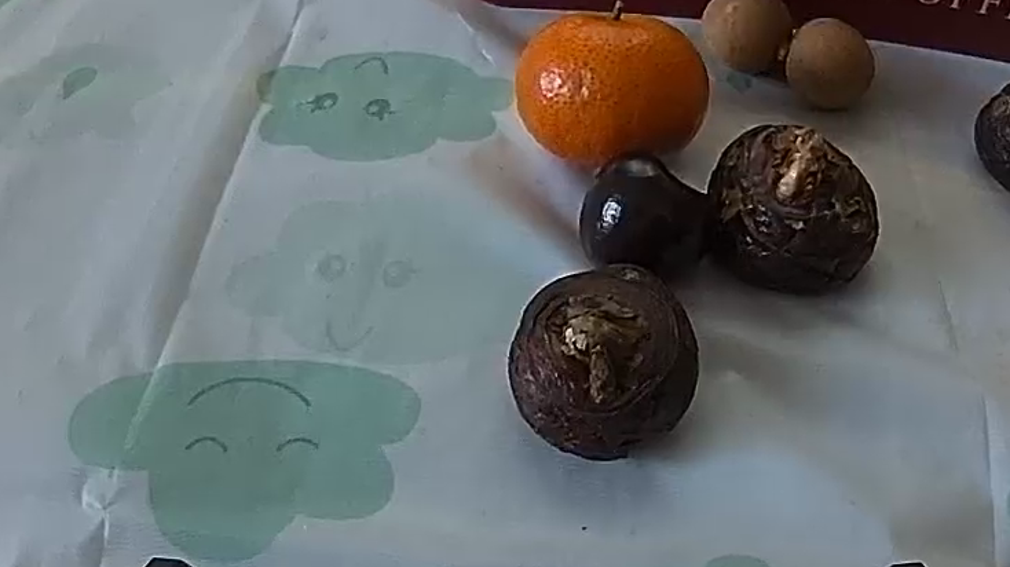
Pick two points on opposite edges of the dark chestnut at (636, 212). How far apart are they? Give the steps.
Actual size ≈ 2.5 cm
Endpoints: (583, 203), (706, 225)
Size in pixels = √((706 − 583)² + (225 − 203)²) = 125 px
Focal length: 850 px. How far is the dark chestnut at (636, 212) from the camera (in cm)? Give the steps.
Depth = focal length × actual size / size in pixels = 850 × 2.5 / 125 = 17.0 cm
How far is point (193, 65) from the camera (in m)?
0.220
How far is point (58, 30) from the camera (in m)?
0.235
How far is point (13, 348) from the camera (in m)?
0.166
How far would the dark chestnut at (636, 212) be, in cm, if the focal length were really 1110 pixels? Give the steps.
Depth = focal length × actual size / size in pixels = 1110 × 2.5 / 125 = 22.2 cm
